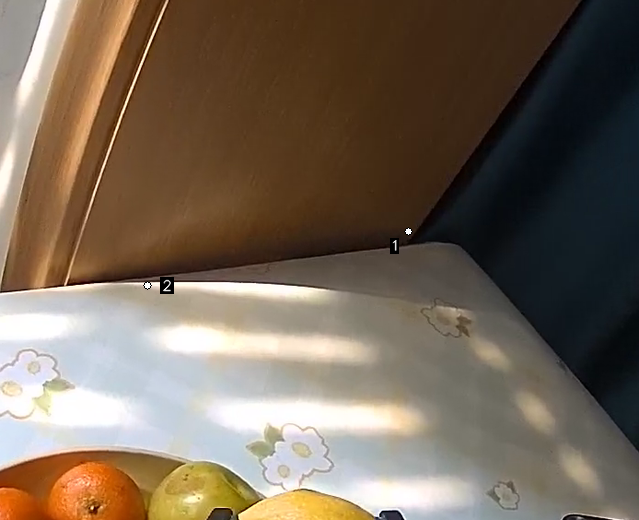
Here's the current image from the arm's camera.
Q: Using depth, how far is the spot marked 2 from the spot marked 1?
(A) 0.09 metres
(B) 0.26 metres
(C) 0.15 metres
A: (B)
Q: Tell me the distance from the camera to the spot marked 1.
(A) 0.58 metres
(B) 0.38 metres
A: (A)
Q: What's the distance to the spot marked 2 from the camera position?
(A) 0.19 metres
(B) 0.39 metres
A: (B)
